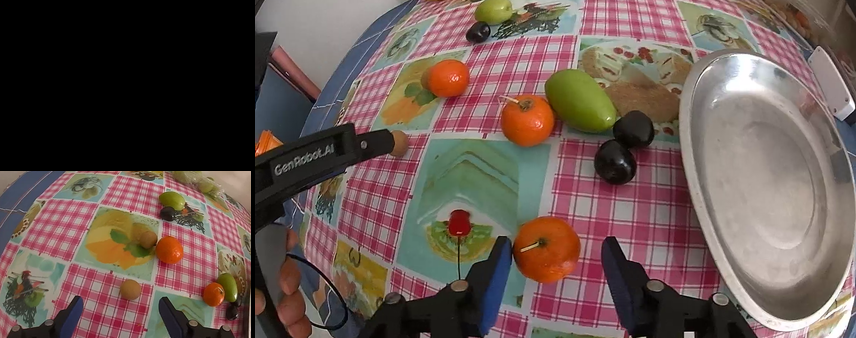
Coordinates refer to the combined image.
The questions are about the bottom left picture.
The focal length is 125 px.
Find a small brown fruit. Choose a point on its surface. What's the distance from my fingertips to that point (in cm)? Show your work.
Where the fingertips would meet: at (119, 296), depth ≈ 13.1 cm
Small brown fruit: at (130, 289), depth ≈ 14.5 cm
Ahead = object depth − fingertip depth = 14.5 − 13.1 = 1.4 cm
Right of the fingertips ≈ 1.3 cm
Down from the fingertips ≈ -0.5 cm
Total distance = √(ahead² + right² + down²) = √(1.4² + 1.3² + (-0.5)²) = 2.0 cm
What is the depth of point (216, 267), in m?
0.19
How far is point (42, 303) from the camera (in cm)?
14.7
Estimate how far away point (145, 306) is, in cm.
15.7
